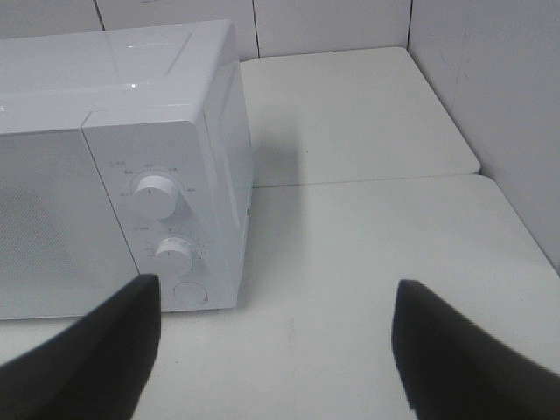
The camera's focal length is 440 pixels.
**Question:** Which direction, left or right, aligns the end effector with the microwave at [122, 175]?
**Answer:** left

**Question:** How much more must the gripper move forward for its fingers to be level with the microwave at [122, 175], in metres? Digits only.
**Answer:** 0.259

